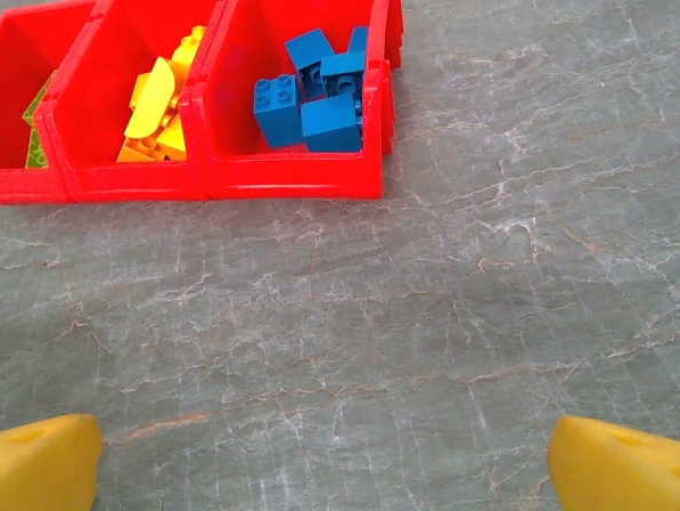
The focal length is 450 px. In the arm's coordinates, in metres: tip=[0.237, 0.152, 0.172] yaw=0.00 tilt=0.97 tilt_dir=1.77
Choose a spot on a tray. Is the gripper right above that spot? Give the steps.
Tray: pixel (285, 175)
Spot straight below the gripper: (409, 477)
Error right in the image ≈ -0.060 m
Error up in the image ≈ 0.176 m
Image right, in the arm's axes = (cos(yaw), sin(yaw)) = (cos(0.00), sin(0.00)) = (1.000, 0.000)
Image up, in the arm's axes = (-sin(yaw), cos(yaw)) = (0.000, 1.000)
Move = error right * image right + error up * image up = -0.060 * (1.000, 0.000) + 0.176 * (0.000, 1.000) = (-0.060, 0.176) m
Goal = tip + move = (0.237, 0.152) + (-0.060, 0.176) = (0.177, 0.328) m
Length of the move = sqrt((-0.060)^2 + 0.176^2) = 0.186 m
Lined up (within 0.02 m)? 0.186 >= 0.02, so no
